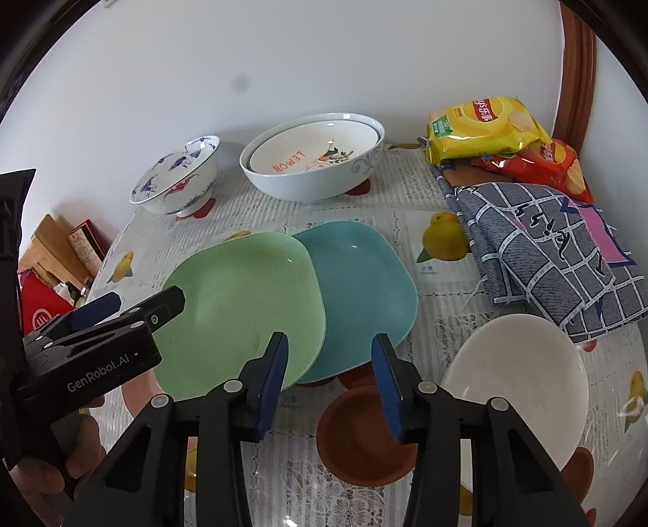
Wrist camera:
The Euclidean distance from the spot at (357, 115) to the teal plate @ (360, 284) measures 26.8 cm.
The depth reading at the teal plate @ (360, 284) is 22.8 cm.
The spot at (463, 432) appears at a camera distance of 6.2 cm.
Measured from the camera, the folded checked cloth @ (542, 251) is 14.7 cm away.
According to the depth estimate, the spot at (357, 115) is 32.1 cm from the camera.
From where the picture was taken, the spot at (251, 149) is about 32.0 cm away.
